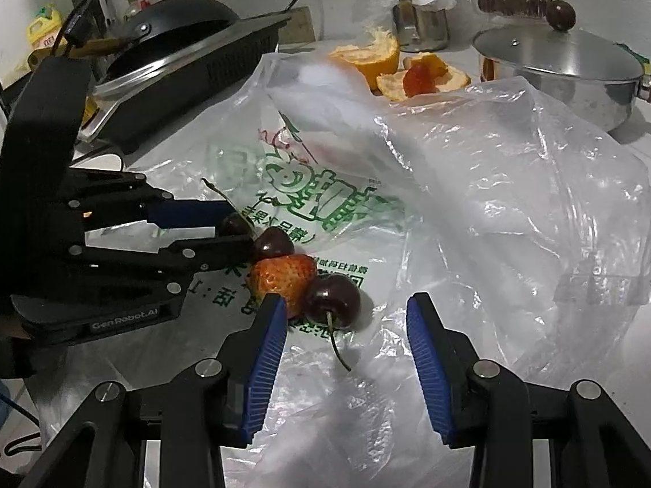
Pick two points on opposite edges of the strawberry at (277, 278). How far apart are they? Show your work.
True size ~ 2.9 cm
Edges: (252, 268), (305, 289)
Size in pixels = sqrt((305 - 252)**2 + (289 - 268)**2) = 57 px
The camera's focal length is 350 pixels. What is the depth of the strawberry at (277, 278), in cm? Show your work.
Distance from the camera = focal length * true size / size in pixels = 350 * 2.9 / 57 = 17.8 cm
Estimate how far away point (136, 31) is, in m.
0.48
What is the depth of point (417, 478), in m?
0.11
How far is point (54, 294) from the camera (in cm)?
10.7
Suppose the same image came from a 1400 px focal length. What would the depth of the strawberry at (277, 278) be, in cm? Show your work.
Distance from the camera = focal length * true size / size in pixels = 1400 * 2.9 / 57 = 71.2 cm
